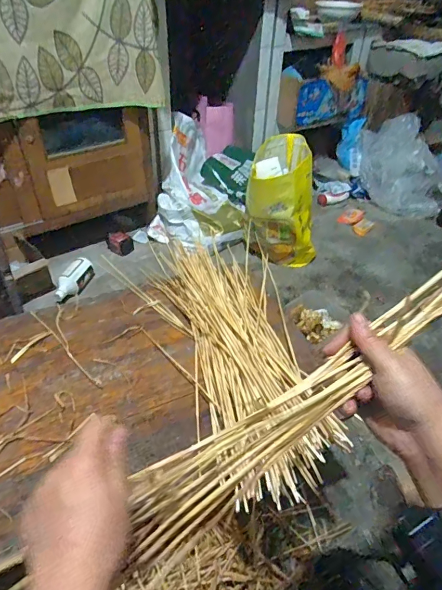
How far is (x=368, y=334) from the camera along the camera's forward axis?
338 millimetres

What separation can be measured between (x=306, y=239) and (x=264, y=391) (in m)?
0.91

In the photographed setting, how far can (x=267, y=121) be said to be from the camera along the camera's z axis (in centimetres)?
184.5

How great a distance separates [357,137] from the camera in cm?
188.6

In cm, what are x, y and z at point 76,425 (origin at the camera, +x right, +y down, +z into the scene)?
(-23.6, 21.3, 64.4)

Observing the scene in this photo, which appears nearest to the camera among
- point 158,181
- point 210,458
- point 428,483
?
point 428,483

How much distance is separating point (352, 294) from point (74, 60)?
109.6 centimetres

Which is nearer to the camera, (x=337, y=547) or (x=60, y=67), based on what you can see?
(x=337, y=547)

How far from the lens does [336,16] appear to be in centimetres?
171.3

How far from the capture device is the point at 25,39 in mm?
1027

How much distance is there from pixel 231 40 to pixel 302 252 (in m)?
0.94

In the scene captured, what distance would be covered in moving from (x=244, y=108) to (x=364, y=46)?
2.303 feet

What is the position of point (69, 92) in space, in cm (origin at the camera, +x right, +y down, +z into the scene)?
(-44.1, -58.7, 114.9)

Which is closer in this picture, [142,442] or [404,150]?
[142,442]

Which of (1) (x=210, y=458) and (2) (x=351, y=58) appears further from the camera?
(2) (x=351, y=58)

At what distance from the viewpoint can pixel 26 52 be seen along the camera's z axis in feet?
3.42

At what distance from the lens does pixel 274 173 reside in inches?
51.16

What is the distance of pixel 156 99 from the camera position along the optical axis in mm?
1263

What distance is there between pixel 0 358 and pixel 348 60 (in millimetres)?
1972

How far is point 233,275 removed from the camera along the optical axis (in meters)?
0.94

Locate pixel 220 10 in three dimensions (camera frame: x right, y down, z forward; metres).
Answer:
(-0.003, -1.102, 1.533)

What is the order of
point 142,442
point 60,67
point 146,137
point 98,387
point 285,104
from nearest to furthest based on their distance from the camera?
1. point 142,442
2. point 98,387
3. point 60,67
4. point 146,137
5. point 285,104

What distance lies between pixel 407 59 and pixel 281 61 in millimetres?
678
